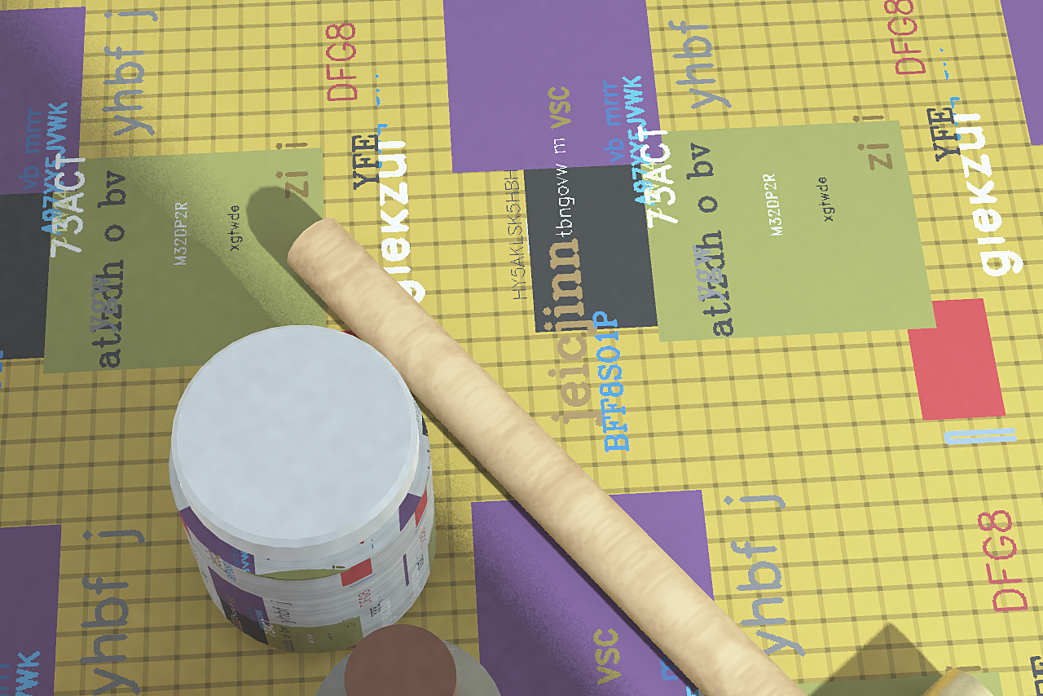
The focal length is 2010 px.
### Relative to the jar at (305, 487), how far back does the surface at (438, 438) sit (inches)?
About 4.5 inches further away.

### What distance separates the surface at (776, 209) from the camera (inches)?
Approximately 30.9 inches.

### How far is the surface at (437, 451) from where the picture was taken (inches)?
I'd say 28.9 inches.

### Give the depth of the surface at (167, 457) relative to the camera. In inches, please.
It's about 28.8 inches away.

